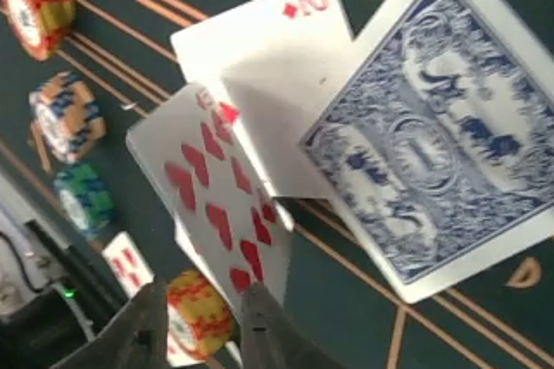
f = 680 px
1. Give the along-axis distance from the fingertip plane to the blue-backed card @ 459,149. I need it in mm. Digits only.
30
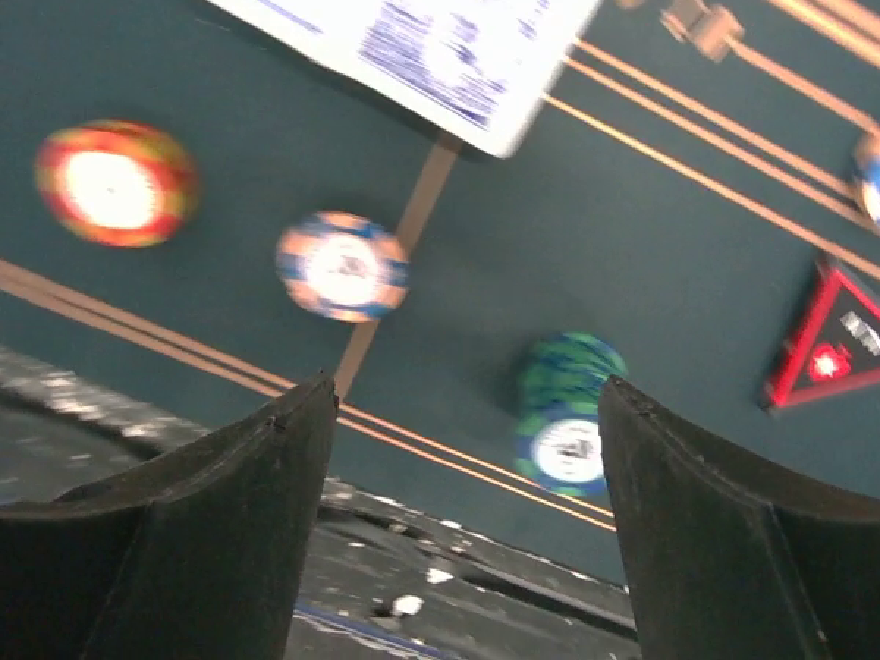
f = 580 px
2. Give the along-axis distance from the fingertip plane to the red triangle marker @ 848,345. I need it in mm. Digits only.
51
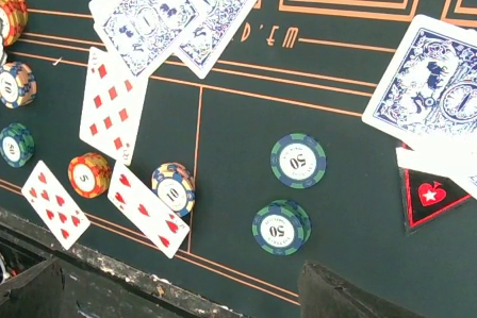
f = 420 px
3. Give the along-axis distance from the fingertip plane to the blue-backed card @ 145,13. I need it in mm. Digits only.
239
